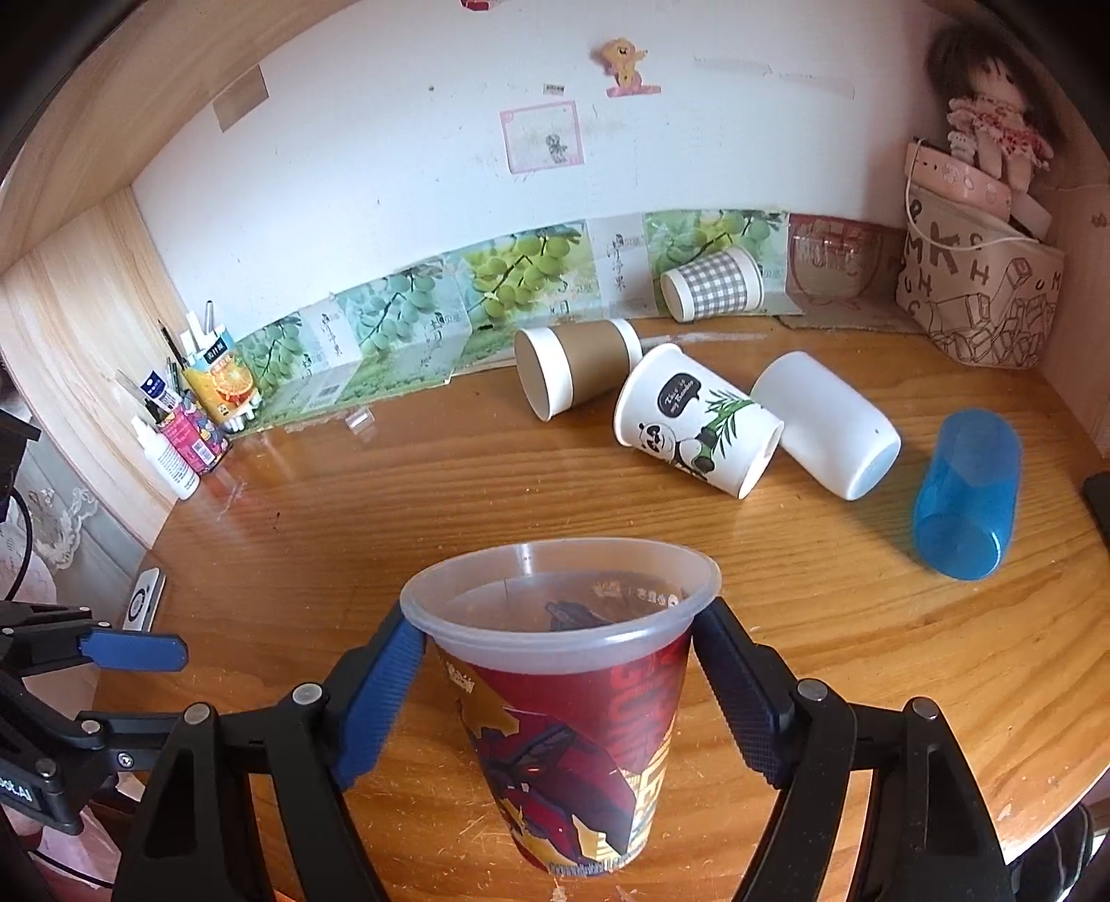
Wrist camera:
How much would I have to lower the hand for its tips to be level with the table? I'd estimate 86 mm.
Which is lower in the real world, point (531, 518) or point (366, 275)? Point (531, 518) is lower.
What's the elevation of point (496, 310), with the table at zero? Its height is 18 mm.
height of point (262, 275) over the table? It's 166 mm up.
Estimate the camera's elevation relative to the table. The camera is at 206 mm.
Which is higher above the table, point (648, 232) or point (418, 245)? Point (418, 245) is higher.
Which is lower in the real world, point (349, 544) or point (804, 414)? It's point (349, 544).
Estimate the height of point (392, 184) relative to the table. It's 197 mm up.
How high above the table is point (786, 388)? It's 49 mm up.
